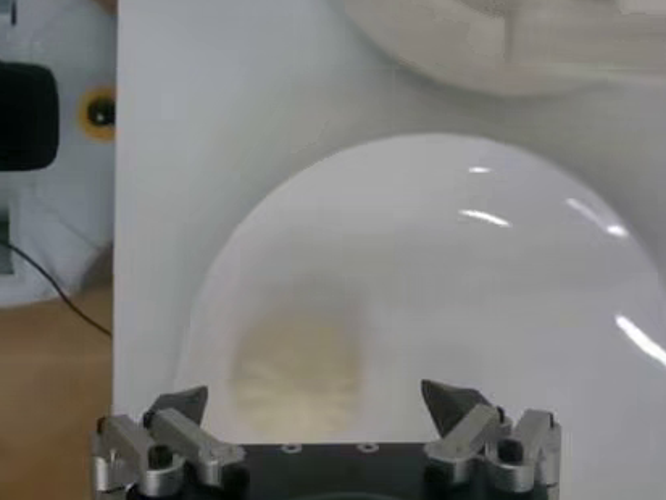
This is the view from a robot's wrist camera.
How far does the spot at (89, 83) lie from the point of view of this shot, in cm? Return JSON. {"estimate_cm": 83.8}
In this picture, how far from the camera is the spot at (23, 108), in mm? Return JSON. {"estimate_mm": 777}
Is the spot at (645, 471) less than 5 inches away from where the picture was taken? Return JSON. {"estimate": false}
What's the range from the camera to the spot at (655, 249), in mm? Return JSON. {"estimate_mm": 370}
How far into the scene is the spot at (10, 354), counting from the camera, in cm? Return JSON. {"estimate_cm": 98.9}
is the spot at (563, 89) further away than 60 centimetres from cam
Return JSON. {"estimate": false}
